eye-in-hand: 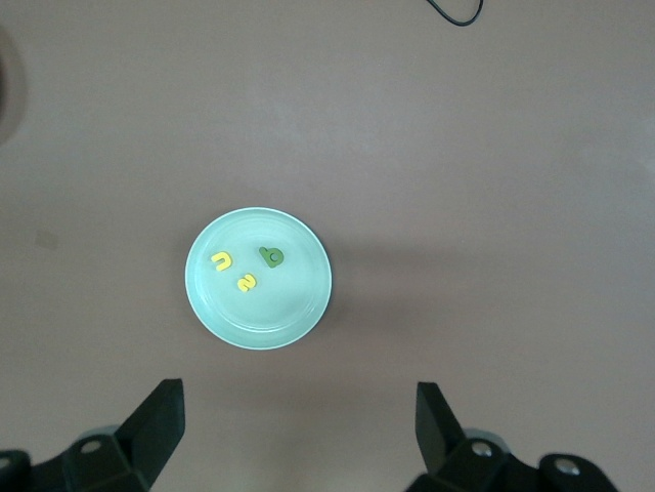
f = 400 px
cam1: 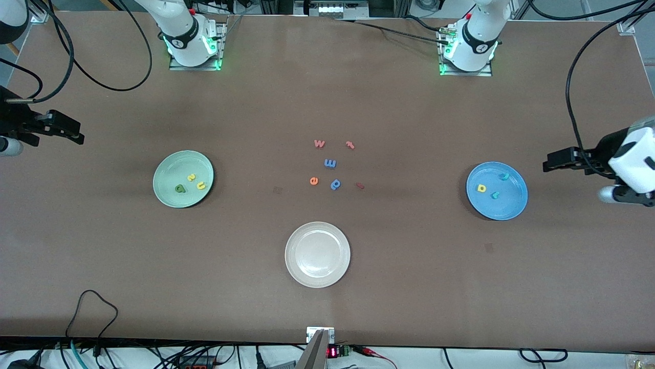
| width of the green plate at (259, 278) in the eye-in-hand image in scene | 7.9 inches |
